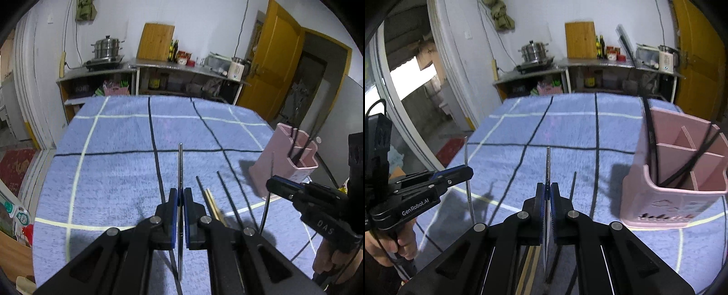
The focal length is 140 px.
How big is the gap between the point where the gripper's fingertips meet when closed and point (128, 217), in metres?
0.113

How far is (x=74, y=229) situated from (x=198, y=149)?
0.989ft

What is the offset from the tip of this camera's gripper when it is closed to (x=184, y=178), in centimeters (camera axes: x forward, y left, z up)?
(13.1, -1.0, -0.8)

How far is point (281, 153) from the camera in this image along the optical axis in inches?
8.39

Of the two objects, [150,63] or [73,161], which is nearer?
[73,161]

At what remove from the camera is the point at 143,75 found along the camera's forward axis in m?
1.201

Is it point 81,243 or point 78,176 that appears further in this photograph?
point 78,176

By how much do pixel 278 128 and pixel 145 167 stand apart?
272mm

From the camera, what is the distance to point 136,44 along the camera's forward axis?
3.450ft

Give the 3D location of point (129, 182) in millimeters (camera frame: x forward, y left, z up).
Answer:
(232, 88, -46)

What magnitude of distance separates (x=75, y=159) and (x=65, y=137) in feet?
0.315

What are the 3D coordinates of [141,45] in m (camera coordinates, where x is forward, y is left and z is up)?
(1.048, 0.388, 1.121)

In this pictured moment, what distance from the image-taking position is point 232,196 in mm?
252

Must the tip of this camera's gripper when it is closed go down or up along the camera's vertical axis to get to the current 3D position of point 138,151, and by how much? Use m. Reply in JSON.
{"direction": "up", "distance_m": 0.044}

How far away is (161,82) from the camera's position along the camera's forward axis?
52.41 inches

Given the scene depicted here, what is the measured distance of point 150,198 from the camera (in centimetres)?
22.0

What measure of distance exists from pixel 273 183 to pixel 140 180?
20.7 cm

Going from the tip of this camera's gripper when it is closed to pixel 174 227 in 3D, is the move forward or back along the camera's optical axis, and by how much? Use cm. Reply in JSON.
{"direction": "back", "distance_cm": 5.6}

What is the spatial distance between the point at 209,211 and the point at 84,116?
16.46 inches

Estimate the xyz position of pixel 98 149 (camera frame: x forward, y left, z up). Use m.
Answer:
(0.267, 0.175, 0.015)

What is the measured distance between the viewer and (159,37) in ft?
3.305

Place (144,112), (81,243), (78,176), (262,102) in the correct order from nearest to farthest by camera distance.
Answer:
(81,243) → (78,176) → (144,112) → (262,102)

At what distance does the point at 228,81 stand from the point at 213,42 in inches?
20.81

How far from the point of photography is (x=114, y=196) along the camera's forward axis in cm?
20.6

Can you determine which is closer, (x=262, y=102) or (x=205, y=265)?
(x=205, y=265)

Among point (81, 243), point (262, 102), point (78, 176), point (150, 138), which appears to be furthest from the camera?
point (262, 102)

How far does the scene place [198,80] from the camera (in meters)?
1.411
